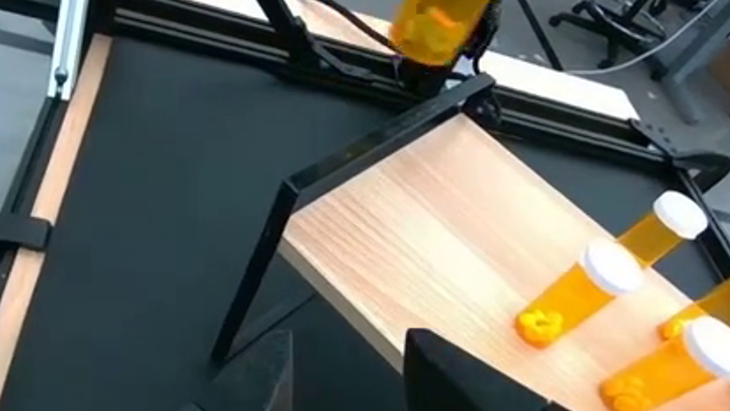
- Which has less clearance from the photo's top edge, the orange medicine bottle seen at <436, 0> or the orange white-capped bottle seen at <603, 276>?
= the orange medicine bottle
- Is the strip of image to the left of the orange white-capped bottle seen at <603, 276> wider than the strip to its right?
= yes
